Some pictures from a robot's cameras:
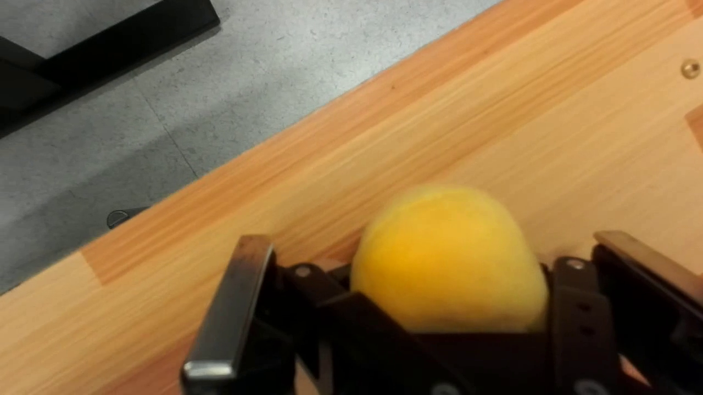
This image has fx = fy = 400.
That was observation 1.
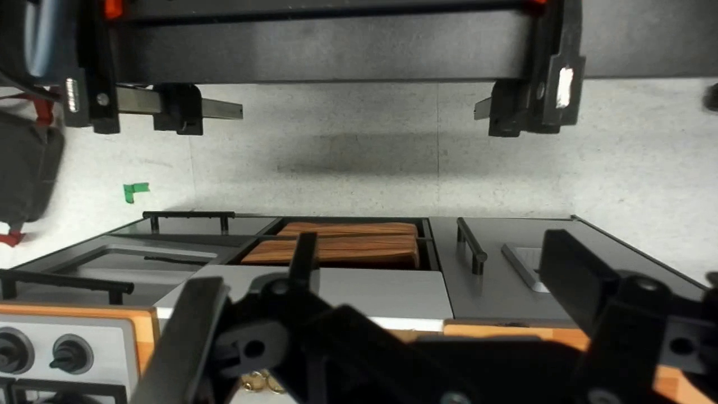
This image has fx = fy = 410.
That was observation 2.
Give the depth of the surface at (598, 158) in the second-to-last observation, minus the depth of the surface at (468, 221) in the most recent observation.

-78.1 cm.

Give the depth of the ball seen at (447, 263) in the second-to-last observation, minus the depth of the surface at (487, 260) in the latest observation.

-54.5 cm.

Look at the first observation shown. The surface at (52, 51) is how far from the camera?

70.4 cm.

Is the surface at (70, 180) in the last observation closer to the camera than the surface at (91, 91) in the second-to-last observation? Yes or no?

No.

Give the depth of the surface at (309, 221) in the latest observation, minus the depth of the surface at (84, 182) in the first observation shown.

29.4 cm.

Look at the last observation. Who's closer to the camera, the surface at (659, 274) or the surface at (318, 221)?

The surface at (659, 274).

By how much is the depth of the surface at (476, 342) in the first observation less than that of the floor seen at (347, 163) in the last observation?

92.5 cm.

